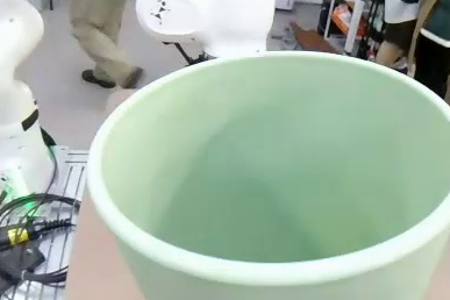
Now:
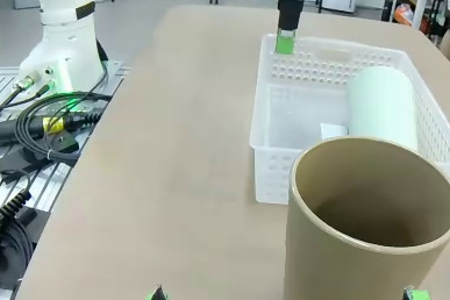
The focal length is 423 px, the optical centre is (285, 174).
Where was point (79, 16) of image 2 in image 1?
[25, 128]
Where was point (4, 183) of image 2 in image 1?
out of view
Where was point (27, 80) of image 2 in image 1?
out of view
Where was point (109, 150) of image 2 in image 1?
out of view
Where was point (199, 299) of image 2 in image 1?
out of view
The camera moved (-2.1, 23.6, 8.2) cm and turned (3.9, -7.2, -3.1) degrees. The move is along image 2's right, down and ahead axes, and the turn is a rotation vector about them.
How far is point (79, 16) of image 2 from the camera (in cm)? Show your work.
Match in image 1: (25, 128)
Lens distortion: too large to triangulate
Depth: about 70.4 cm
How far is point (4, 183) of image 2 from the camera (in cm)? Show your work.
Match in image 1: out of view, so can't triangulate
Depth: about 58.6 cm
